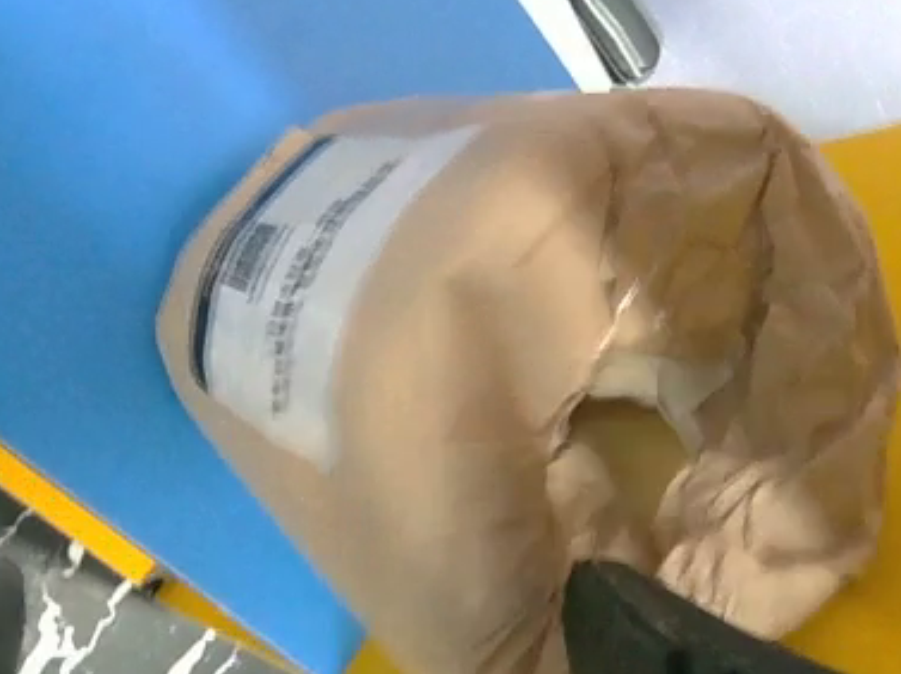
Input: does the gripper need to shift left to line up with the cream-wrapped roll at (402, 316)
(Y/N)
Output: N
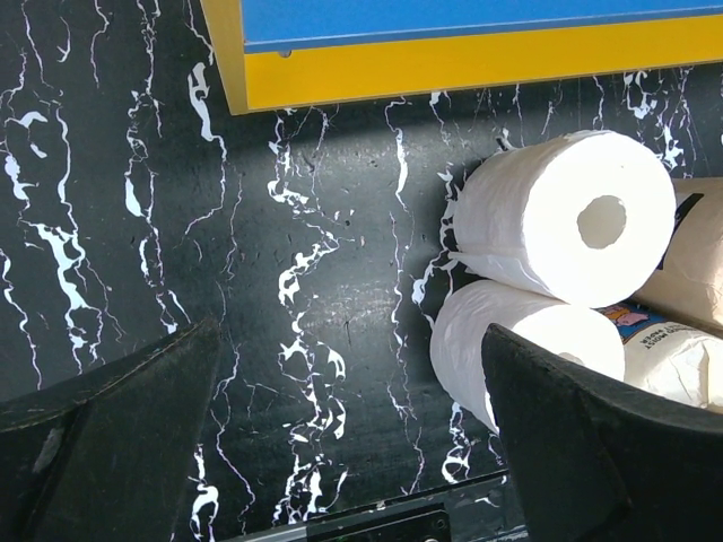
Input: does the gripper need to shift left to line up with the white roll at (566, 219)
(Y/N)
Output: N
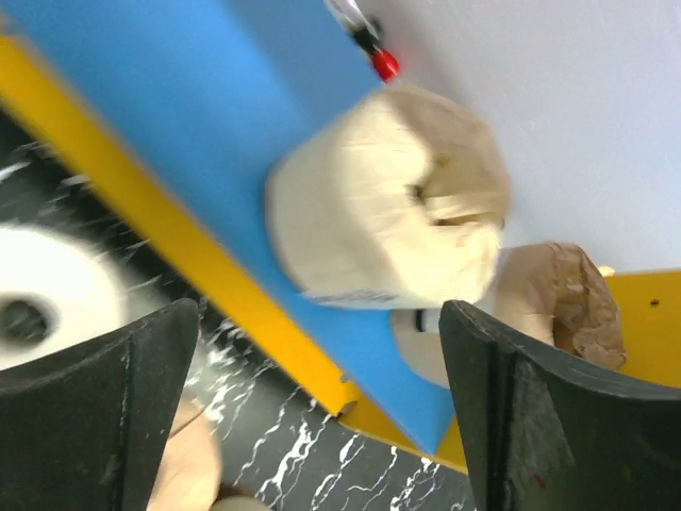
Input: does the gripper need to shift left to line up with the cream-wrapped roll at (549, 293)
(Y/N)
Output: N
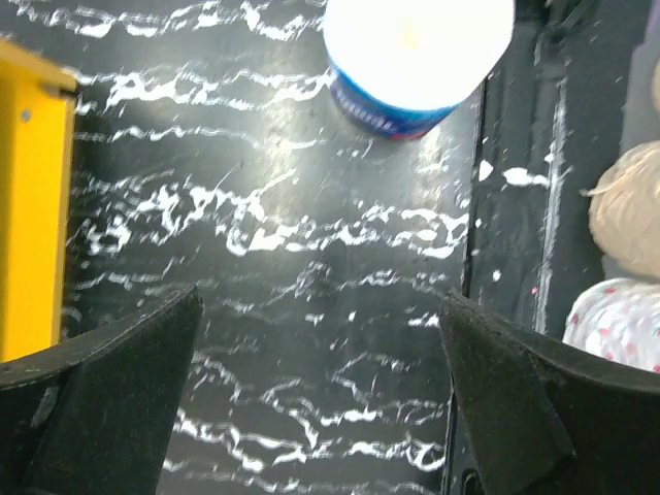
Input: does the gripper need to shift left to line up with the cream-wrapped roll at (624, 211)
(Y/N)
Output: N
